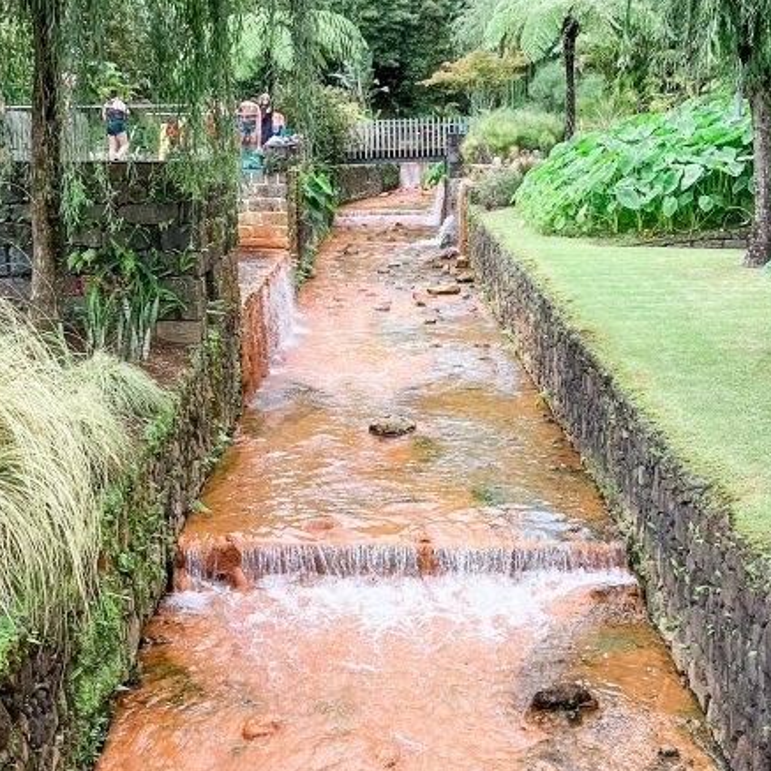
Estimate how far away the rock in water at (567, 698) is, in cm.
419.5
